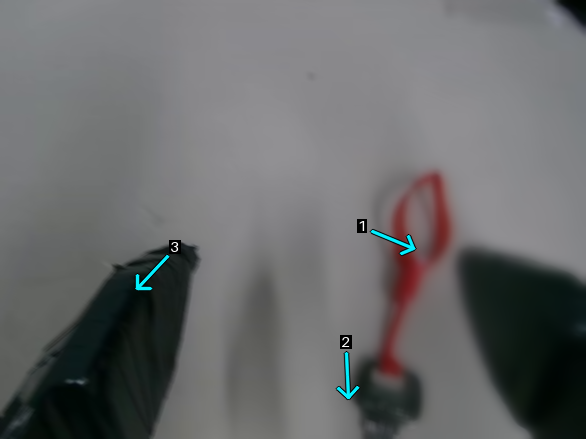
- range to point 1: 17.3 centimetres
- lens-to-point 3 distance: 6.9 centimetres
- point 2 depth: 13.7 centimetres
